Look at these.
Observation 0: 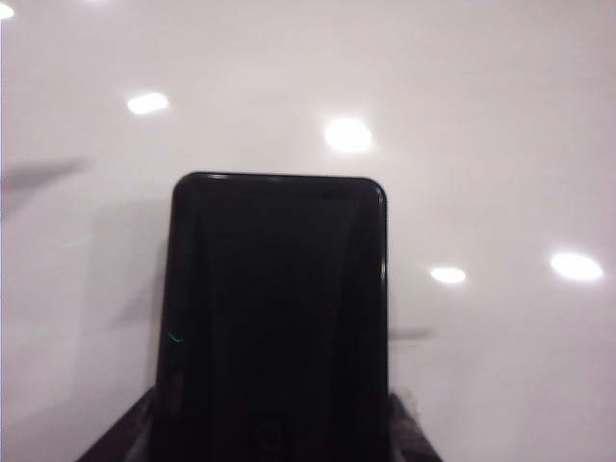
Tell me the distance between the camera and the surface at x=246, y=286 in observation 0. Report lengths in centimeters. 9.7 cm
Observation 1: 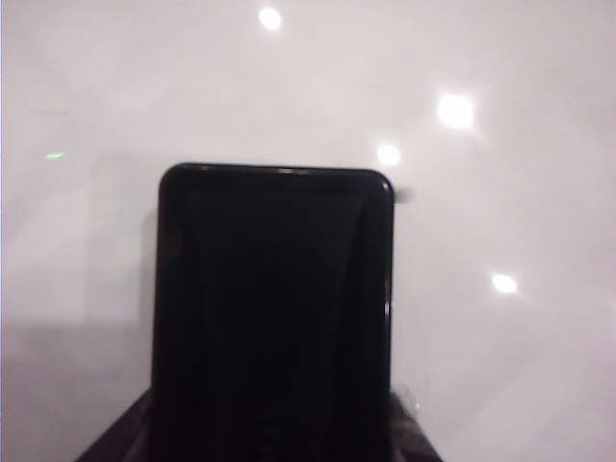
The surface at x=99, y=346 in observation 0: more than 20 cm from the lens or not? no
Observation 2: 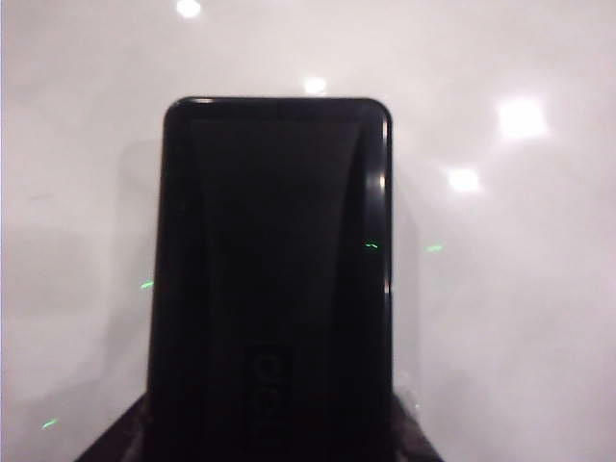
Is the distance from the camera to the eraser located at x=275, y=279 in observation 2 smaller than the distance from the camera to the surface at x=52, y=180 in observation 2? yes
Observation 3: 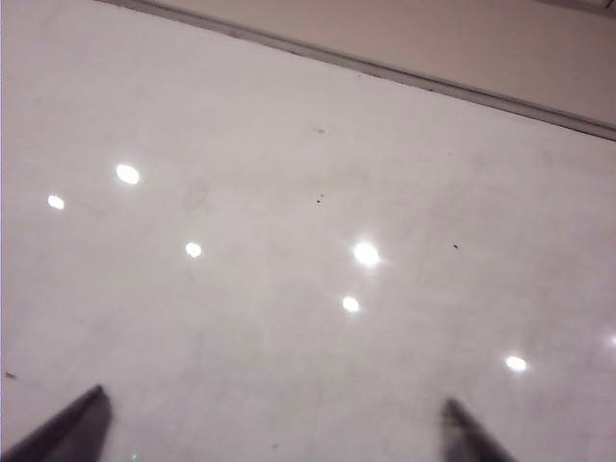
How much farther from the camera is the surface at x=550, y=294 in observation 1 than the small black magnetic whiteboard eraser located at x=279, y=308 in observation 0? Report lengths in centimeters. 2.7 cm
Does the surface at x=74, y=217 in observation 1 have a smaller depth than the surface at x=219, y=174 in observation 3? yes
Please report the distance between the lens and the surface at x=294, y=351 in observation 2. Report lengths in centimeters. 9.3 cm
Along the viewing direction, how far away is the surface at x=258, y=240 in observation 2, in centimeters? 9.7 cm
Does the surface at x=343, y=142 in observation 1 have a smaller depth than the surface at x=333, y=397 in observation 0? no
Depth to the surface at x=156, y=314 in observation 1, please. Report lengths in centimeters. 9.5 cm
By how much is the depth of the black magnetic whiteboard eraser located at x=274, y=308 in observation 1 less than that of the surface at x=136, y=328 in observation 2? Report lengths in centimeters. 2.7 cm
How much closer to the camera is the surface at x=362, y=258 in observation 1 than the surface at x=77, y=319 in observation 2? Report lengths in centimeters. 2.6 cm
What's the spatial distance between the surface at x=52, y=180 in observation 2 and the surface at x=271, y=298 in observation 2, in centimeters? 8.5 cm
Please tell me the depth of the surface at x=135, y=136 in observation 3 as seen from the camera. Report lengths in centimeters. 41.4 cm
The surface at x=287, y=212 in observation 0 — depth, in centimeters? 10.0 cm
